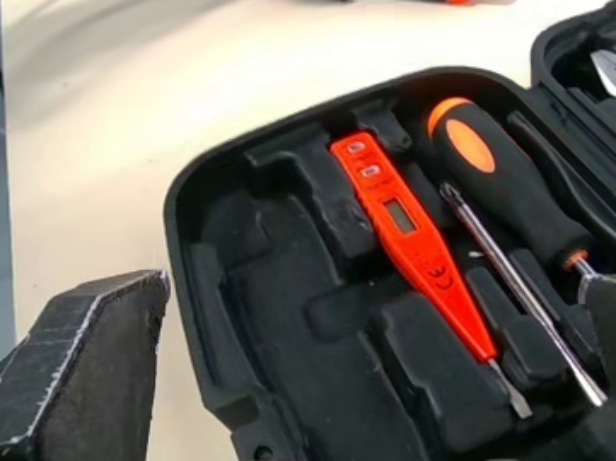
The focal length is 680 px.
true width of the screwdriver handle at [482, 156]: 2 cm.
